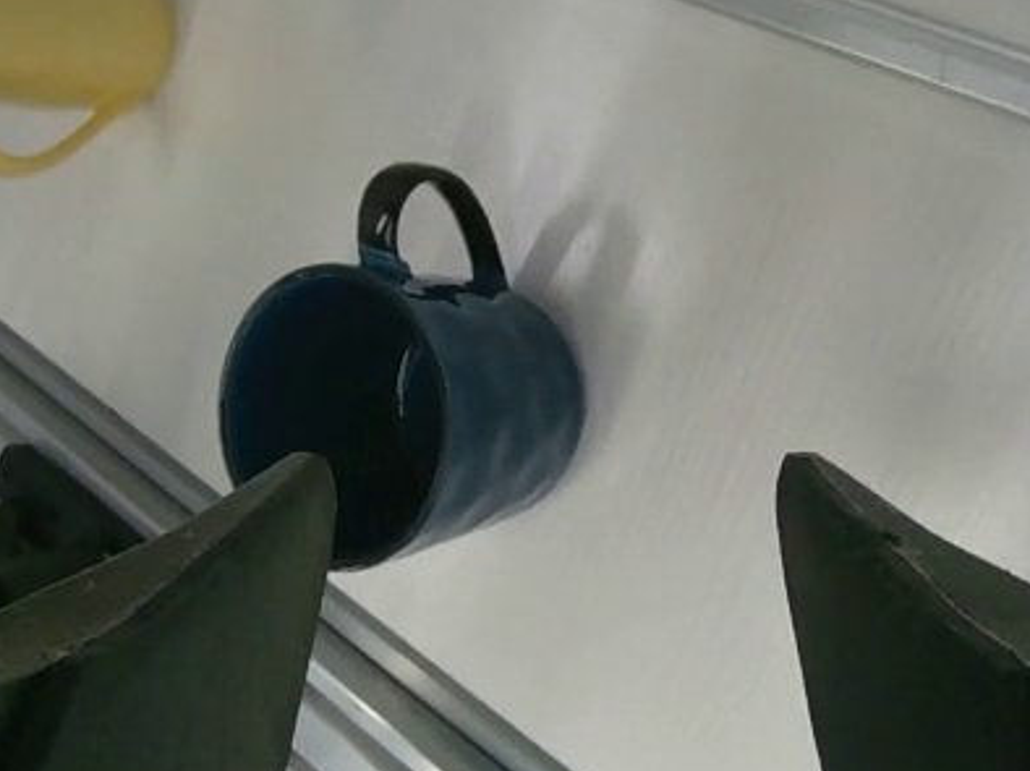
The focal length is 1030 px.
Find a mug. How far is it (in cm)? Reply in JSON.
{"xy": [464, 414], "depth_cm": 27.7}
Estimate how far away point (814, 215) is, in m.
0.31
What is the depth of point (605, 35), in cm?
34.7
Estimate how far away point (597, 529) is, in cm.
34.8
